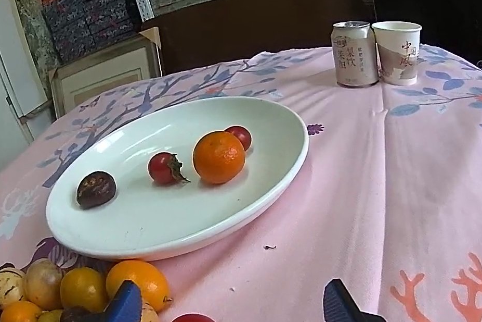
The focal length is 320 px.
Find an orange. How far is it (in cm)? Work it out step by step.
Position in the image: (219, 156)
Edge pixels: (197, 172), (239, 141)
Size in pixels = √((239 − 197)² + (172 − 141)²) = 52 px
Actual size ≈ 4.4 cm
Depth = focal length × actual size ÷ size in pixels = 320 × 4.4 ÷ 52 = 27.1 cm
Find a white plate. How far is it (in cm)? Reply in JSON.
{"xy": [149, 222], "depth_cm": 26.4}
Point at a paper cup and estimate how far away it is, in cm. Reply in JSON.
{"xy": [398, 38], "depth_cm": 34.1}
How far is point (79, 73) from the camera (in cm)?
131.4
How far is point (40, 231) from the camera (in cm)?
30.9
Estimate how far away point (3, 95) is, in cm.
116.9
